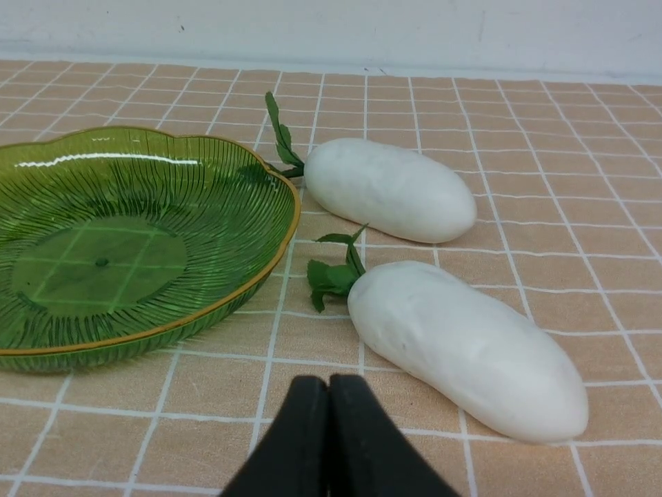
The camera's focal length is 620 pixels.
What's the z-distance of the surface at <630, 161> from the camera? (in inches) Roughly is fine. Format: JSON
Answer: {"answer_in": 21}
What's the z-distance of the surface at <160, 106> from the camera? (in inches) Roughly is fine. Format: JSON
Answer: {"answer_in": 25}
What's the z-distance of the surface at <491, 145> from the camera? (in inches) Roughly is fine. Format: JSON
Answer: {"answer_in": 22}
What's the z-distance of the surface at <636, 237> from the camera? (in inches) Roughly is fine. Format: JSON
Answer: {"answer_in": 17}
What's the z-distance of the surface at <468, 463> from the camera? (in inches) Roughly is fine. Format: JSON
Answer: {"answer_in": 11}
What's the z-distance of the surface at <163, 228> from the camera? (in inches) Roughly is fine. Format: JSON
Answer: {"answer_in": 17}
